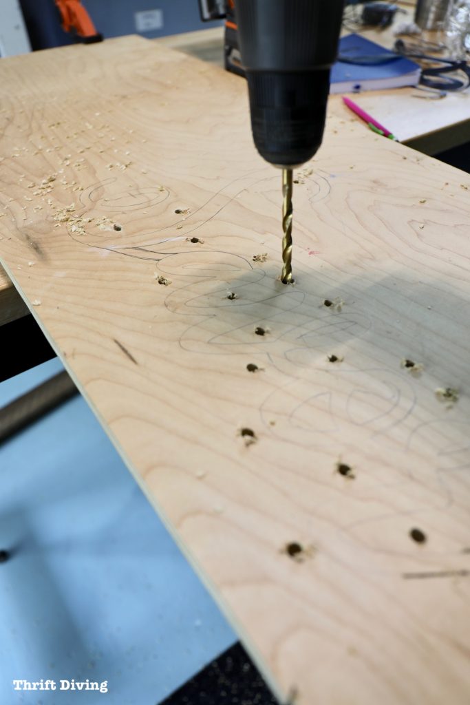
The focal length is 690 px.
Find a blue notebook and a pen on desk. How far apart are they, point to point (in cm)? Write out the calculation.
Blue notebook: at (369, 69), depth ≈ 81.9 cm
Pen on desk: at (369, 119), depth ≈ 72.5 cm
Gap in the image plane ≈ 9.2 cm
Depth gap = 81.9 − 72.5 = 9.4 cm
Total distance = √(gap in the image plane² + depth gap²) = √(9.2² + 9.4²) = 13.2 cm
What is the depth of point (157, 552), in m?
0.841
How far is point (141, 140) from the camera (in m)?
0.690
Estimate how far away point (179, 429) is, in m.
0.425
